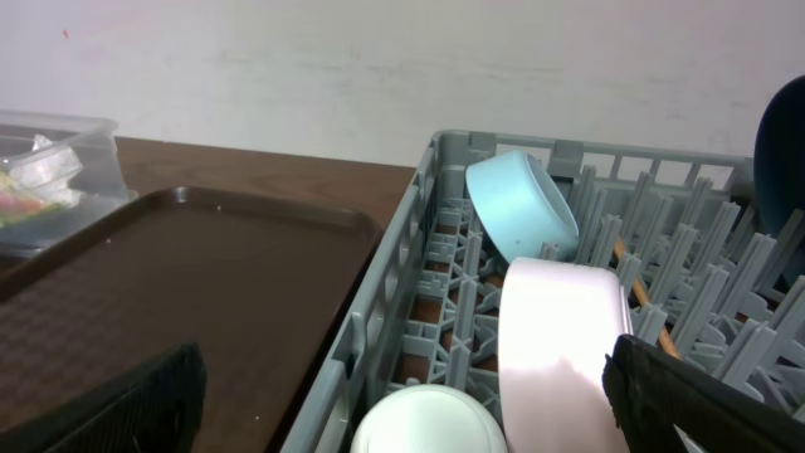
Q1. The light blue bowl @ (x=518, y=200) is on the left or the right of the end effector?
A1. Right.

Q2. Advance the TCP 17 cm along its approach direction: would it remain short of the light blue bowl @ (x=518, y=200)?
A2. Yep.

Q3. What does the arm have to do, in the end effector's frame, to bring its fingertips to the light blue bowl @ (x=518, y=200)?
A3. 9.2 cm right, then 4.3 cm down, then 22.5 cm forward.

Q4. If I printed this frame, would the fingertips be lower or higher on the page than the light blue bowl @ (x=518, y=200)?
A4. Lower.

